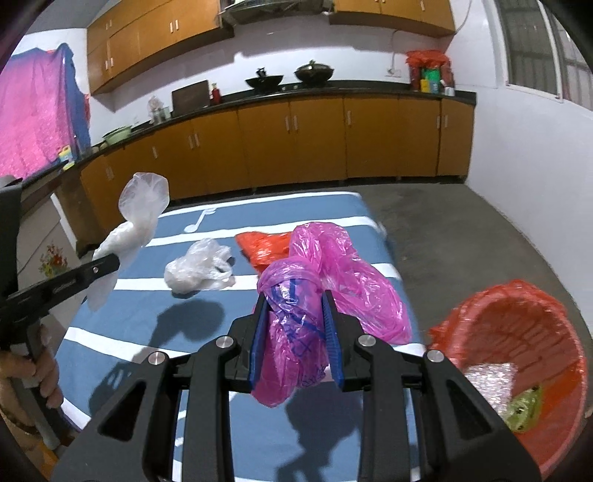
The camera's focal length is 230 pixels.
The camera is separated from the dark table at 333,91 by 1.3 meters.
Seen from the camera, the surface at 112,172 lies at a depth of 1.4 meters.
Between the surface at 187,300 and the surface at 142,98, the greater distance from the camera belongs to the surface at 142,98.
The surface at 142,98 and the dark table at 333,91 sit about 2.0 meters from each other.
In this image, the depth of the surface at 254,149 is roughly 1.6 meters.
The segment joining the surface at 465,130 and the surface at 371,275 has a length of 2.1 meters.
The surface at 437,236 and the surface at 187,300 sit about 1.3 meters from each other.
